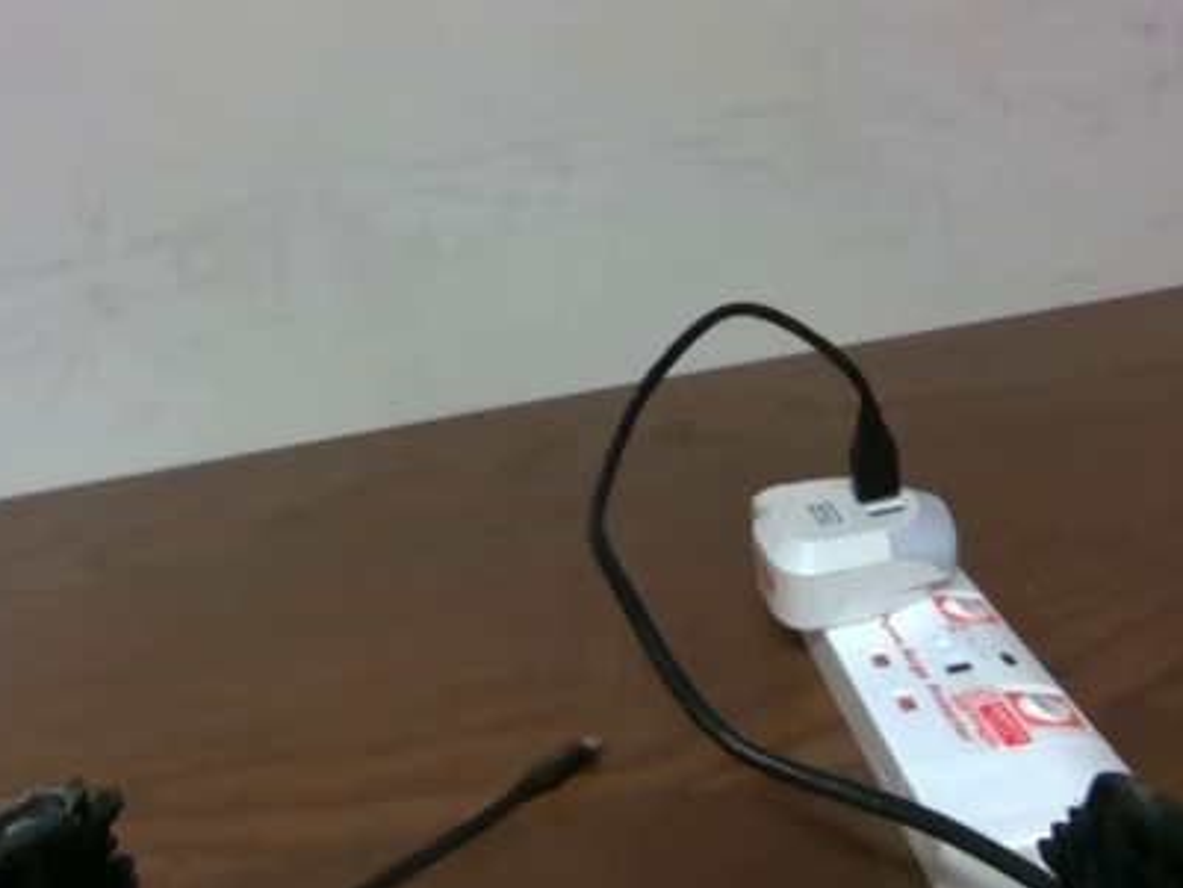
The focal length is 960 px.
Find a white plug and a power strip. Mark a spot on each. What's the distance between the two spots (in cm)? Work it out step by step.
White plug: pixel (851, 559), depth ≈ 33.0 cm
Power strip: pixel (980, 741), depth ≈ 28.1 cm
Gap across the image ≈ 5.8 cm
Depth gap = 33.0 - 28.1 = 4.9 cm
Straight-line distance = √(gap across the image² + depth gap²) = √(5.8² + 4.9²) = 7.6 cm
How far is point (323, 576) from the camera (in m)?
0.478
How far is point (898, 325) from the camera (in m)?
0.617
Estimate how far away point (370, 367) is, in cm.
59.4
